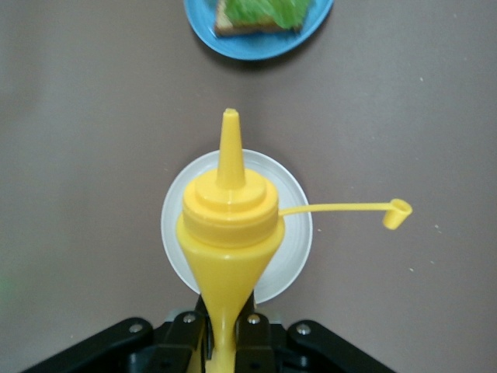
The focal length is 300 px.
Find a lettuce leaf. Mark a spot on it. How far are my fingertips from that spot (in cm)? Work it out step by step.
Where the fingertips would meet: pixel (230, 297), depth ≈ 16.4 cm
Lettuce leaf: pixel (289, 13), depth ≈ 34.8 cm
Ahead = object depth - fingertip depth = 34.8 - 16.4 = 18.4 cm
Right of the fingertips ≈ 5.6 cm
Down from the fingertips ≈ -26.3 cm
Distance = √(ahead² + right² + down²) = √(18.4² + 5.6² + (-26.3)²) = 32.6 cm
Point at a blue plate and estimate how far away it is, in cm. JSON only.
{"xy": [254, 47], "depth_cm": 36.7}
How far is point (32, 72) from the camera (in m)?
0.457
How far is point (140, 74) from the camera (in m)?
0.419
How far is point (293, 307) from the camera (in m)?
0.385
